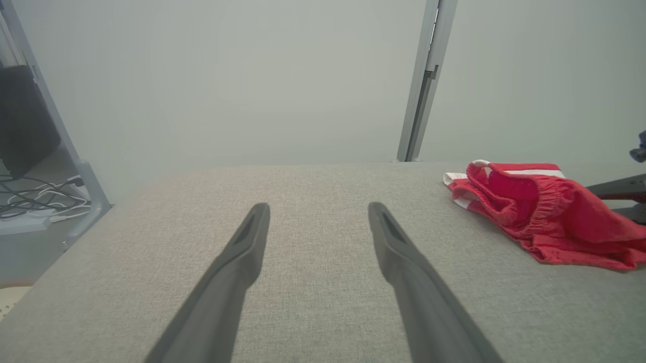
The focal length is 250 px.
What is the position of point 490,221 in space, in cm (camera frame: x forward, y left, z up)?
(27.4, -18.8, -5.1)

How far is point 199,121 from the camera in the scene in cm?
64.2

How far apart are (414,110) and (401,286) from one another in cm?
67.4

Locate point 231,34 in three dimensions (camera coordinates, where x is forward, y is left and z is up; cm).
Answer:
(54.8, 20.3, 31.9)

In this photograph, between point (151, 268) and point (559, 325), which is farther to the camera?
point (151, 268)

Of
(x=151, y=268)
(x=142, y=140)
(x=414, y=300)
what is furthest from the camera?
(x=142, y=140)

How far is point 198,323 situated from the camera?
53mm

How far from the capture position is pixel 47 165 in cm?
112.1

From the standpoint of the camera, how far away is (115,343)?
166 millimetres

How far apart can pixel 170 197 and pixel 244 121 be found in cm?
36.3

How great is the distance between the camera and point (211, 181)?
37.0 centimetres

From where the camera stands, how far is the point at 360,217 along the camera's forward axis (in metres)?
0.28

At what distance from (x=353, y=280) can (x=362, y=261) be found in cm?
2.1

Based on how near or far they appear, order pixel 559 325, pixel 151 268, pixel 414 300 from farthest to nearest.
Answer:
pixel 151 268, pixel 559 325, pixel 414 300

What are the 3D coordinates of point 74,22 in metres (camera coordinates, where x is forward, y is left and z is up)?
(0.496, 0.532, 0.332)

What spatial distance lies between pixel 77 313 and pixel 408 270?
260mm

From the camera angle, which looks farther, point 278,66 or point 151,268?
point 278,66

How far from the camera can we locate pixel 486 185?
0.28 meters

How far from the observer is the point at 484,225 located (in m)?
0.27

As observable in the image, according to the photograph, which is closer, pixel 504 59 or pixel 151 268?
pixel 151 268

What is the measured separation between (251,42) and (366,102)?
0.31 metres

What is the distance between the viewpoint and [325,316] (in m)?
0.18

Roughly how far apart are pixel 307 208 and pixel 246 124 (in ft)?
1.45
